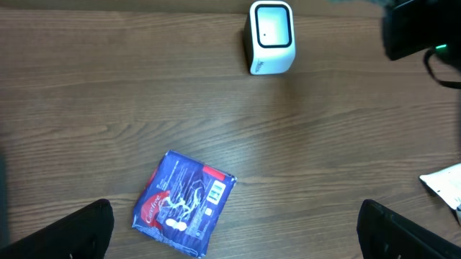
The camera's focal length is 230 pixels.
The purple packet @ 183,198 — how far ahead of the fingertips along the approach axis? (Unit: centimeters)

roughly 19.4 centimeters

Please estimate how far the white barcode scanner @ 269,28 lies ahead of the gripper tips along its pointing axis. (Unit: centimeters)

roughly 42.0 centimeters

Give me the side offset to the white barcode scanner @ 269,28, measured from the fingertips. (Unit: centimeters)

right: 7.3 centimeters

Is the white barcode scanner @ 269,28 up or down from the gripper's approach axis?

up

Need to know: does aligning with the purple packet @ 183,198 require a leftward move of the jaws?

yes

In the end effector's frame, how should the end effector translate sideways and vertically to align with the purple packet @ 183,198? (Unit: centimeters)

left: 7.1 centimeters, down: 16.9 centimeters

